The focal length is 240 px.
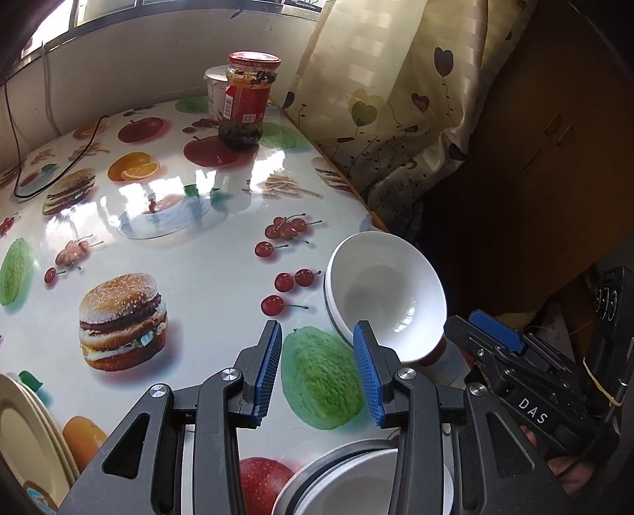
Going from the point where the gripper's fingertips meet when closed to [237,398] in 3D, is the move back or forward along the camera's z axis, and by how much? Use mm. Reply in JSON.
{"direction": "back", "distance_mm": 61}

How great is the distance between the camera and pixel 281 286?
21.9 cm

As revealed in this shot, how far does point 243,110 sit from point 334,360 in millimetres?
302

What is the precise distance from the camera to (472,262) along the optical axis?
2.558ft

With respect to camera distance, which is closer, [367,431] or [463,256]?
[367,431]

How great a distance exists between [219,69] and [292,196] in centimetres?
26.8

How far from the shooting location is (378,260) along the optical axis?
208 mm

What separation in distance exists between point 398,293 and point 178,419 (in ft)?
0.661

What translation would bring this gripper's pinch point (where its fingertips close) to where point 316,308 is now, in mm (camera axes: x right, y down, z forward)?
(1, 4, 87)

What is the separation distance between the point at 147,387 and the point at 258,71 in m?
0.335

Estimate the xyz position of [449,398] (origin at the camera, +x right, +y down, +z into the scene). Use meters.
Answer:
(0.046, 0.045, 0.065)

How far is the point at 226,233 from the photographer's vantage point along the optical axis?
0.229 meters

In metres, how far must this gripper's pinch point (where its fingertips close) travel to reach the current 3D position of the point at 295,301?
0.087

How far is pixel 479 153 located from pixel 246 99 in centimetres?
78.9

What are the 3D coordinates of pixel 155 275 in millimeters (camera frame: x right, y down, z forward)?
(-143, 8, 183)

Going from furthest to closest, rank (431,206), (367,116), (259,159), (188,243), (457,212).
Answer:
(431,206) → (457,212) → (367,116) → (259,159) → (188,243)

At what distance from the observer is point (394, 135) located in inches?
17.10

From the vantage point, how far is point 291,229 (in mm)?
255

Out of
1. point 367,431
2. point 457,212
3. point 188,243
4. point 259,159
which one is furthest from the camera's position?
point 457,212

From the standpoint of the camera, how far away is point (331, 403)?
7.00 inches

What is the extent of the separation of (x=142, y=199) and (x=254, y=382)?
0.823 feet

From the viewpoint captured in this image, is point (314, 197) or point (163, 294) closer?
point (163, 294)

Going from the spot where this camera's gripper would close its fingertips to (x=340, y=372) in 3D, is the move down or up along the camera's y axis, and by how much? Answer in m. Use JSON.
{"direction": "down", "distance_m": 0.056}

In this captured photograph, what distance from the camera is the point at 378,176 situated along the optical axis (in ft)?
1.568

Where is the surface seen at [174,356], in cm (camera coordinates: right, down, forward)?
(-11.0, 7.0, 15.7)

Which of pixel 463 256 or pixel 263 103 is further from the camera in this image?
pixel 463 256

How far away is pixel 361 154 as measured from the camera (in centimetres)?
44.8
